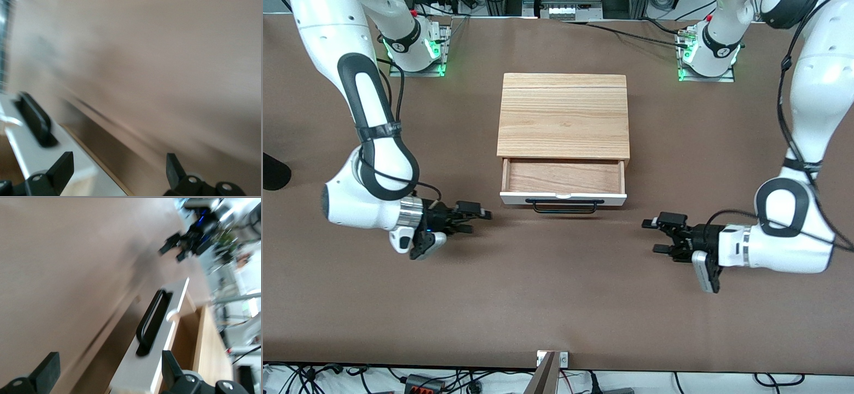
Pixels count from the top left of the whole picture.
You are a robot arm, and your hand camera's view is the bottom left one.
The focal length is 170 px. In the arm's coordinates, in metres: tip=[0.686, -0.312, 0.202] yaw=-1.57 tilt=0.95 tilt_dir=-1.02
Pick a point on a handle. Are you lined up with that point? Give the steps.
Handle: pixel (152, 320)
Where the gripper would land if lowered straight down: (25, 355)
Gap right in the image ≈ 0.176 m
Gap up in the image ≈ 0.060 m
Image right, in the arm's axes = (cos(yaw), sin(yaw)) = (cos(-1.57), sin(-1.57)) = (0.001, -1.000)
Image up, in the arm's axes = (-sin(yaw), cos(yaw)) = (1.000, 0.001)
Move = gap right × image right + gap up × image up = 0.176 × (0.001, -1.000) + 0.060 × (1.000, 0.001) = (0.060, -0.176) m
Goal = tip + move = (0.686, -0.312) + (0.060, -0.176) = (0.746, -0.488) m
Length of the move = √(0.060² + (-0.176)²) = 0.186 m
Lined up (within 0.02 m)? 0.186 ≥ 0.02, so no
